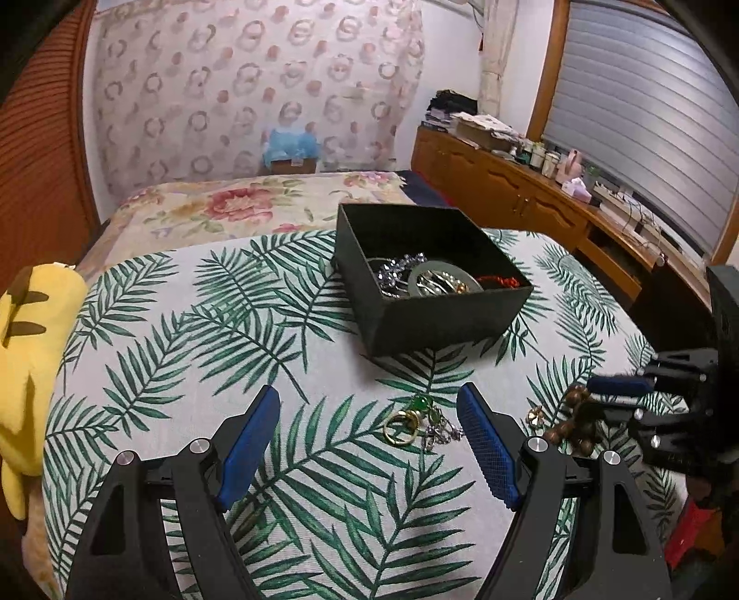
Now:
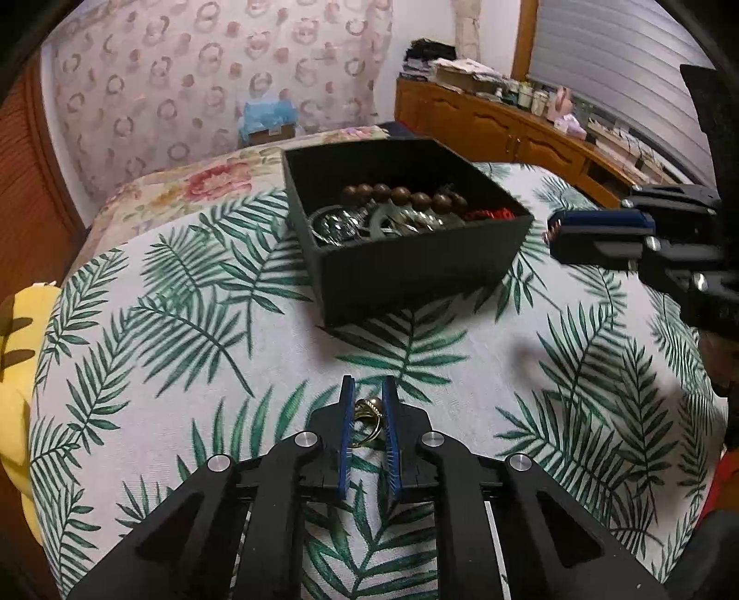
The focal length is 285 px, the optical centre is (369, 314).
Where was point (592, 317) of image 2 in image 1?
[573, 367]
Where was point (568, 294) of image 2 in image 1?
[555, 348]
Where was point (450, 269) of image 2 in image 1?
[467, 322]
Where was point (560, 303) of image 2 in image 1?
[547, 355]
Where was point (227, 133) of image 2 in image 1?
[250, 155]
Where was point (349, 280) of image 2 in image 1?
[398, 322]
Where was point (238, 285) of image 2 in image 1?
[292, 312]
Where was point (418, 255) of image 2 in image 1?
[448, 310]
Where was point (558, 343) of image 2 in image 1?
[543, 386]
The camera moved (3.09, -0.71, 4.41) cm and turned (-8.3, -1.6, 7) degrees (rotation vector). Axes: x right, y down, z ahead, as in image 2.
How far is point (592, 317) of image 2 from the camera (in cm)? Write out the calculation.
In image 1: (573, 367)
Lens distortion: too large to triangulate
Depth by eye ≈ 17.2 cm
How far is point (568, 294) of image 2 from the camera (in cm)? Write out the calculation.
In image 1: (555, 348)
Lens distortion: too large to triangulate
Depth by eye ≈ 18.4 cm
